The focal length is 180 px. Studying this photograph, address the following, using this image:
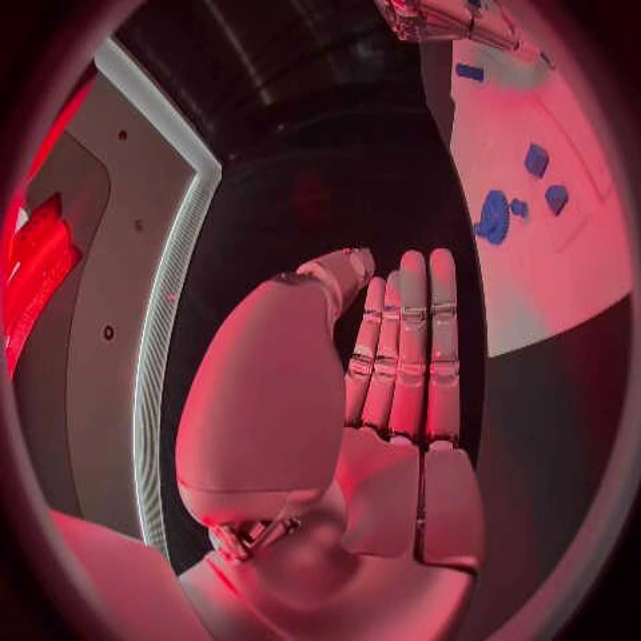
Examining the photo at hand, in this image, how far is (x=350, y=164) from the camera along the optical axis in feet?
2.619

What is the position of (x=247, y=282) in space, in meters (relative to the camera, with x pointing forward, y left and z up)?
(0.881, 0.384, 0.155)

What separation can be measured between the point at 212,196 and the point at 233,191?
33.5 cm

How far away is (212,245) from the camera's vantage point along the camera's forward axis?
1108 millimetres

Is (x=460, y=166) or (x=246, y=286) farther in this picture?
(x=246, y=286)

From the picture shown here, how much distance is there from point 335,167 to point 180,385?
1.414 meters

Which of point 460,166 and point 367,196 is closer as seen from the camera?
point 460,166

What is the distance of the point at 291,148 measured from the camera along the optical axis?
40.63 inches

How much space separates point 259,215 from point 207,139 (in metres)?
1.185

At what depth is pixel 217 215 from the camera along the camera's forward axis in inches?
47.09

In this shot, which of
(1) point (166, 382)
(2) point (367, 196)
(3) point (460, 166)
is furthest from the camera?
(1) point (166, 382)

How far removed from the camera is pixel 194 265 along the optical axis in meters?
1.158

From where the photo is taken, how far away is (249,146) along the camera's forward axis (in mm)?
1325

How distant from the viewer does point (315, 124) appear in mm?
1011

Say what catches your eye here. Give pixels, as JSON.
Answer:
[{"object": "gear", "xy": [494, 218]}]

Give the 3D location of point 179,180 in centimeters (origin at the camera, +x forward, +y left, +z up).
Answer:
(105.5, 118.7, 92.8)

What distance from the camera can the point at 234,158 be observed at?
4.581 ft

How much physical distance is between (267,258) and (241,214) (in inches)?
17.95
